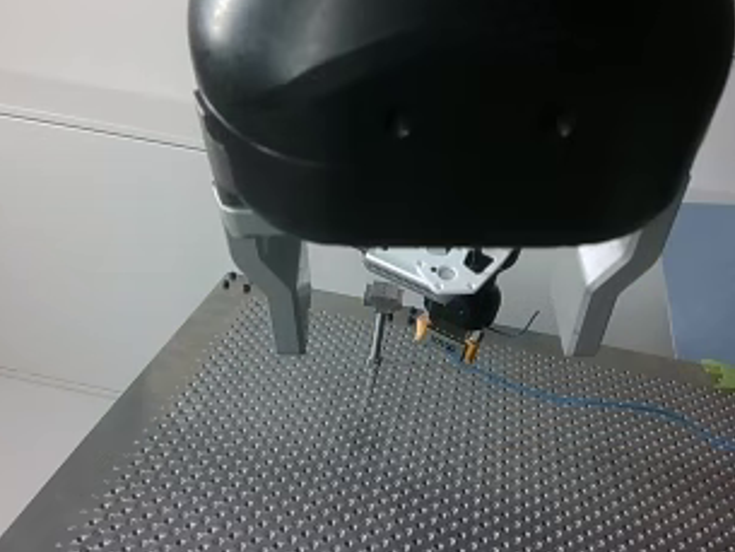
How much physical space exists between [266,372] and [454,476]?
261 millimetres

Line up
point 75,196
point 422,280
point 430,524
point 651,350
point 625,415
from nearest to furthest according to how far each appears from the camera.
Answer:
1. point 422,280
2. point 430,524
3. point 625,415
4. point 651,350
5. point 75,196

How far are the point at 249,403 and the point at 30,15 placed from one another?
1306 millimetres

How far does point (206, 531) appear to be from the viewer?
644 millimetres

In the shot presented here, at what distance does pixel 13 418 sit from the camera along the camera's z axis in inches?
68.55

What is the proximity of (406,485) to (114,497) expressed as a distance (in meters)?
0.28

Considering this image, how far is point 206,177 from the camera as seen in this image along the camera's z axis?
151.0 centimetres

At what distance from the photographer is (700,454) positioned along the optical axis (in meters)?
0.83

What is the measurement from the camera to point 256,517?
0.67 meters

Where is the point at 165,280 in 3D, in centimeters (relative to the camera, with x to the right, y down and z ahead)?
(-45.1, 1.1, 164.3)

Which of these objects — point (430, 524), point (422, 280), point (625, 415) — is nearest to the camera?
point (422, 280)

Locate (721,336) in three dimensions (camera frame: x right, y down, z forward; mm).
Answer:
(559, 95, 1147)

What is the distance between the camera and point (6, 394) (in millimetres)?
1816

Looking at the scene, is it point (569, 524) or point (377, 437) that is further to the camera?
point (377, 437)

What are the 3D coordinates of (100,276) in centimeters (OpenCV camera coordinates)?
(-60.5, 0.1, 167.5)

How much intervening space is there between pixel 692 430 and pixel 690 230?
1.955ft

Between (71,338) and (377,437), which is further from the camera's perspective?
(71,338)

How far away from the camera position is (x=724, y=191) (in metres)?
1.53

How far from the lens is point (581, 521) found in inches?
27.96

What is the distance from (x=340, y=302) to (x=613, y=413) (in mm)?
398

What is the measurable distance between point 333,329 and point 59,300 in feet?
3.31

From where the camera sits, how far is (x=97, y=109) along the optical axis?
1.59 m
